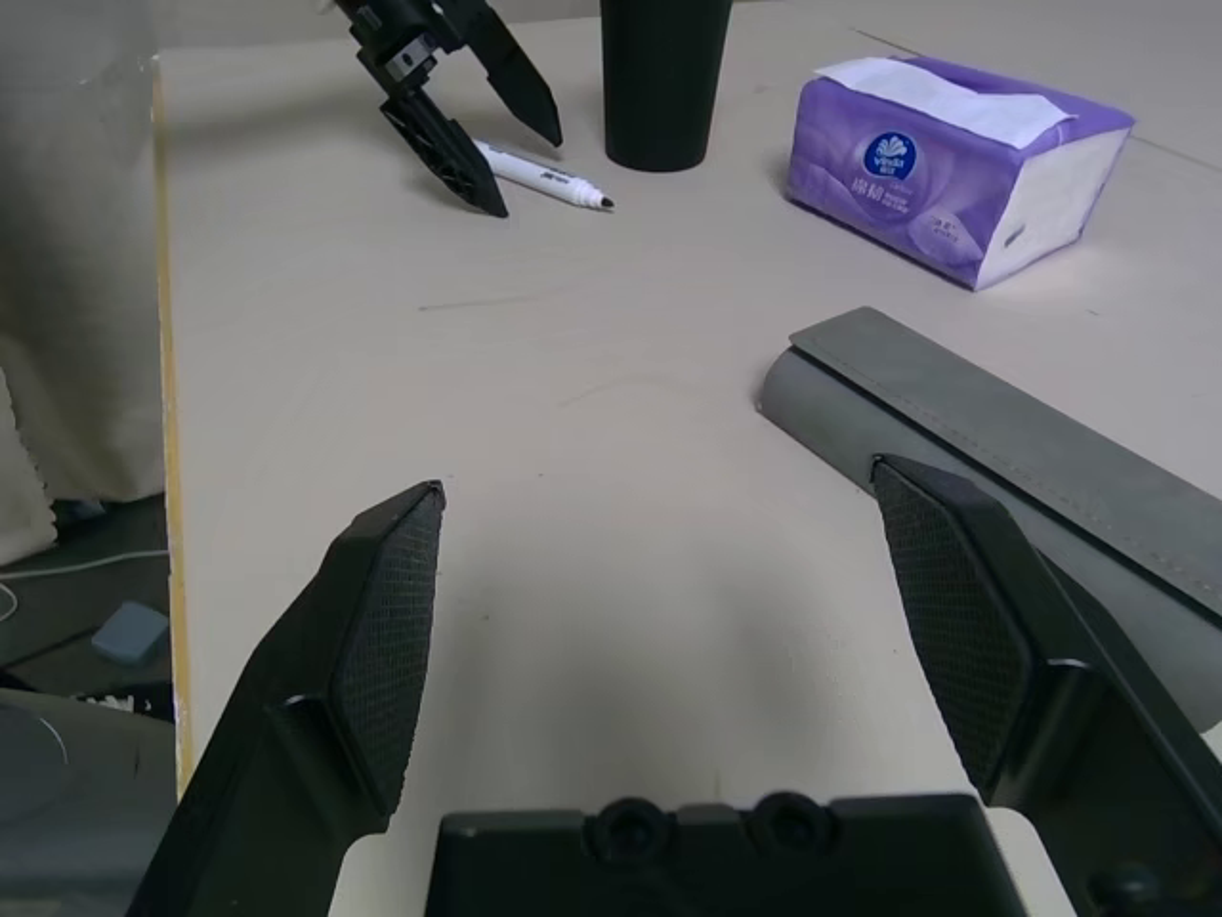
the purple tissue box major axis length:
15 cm
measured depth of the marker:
41 cm
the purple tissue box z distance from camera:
32 cm
